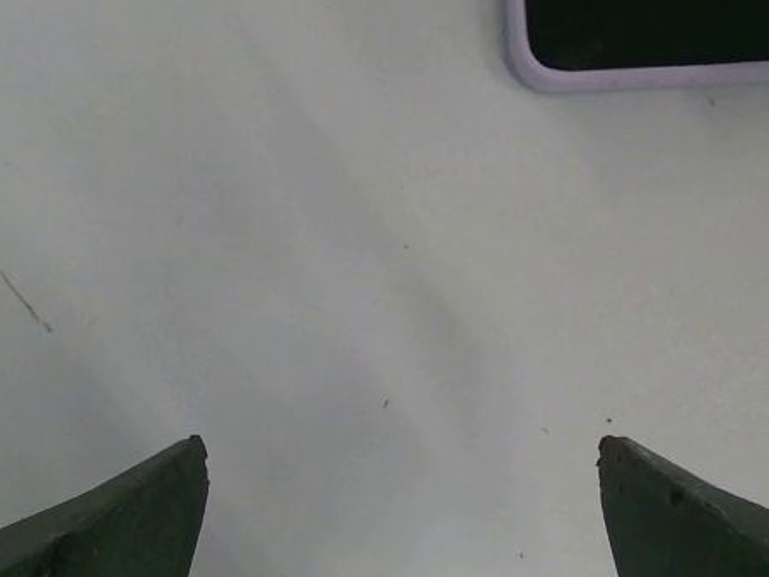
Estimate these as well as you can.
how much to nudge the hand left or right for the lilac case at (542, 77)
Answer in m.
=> right by 0.05
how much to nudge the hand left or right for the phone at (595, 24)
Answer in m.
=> right by 0.06
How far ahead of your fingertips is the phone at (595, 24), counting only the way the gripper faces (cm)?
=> 15
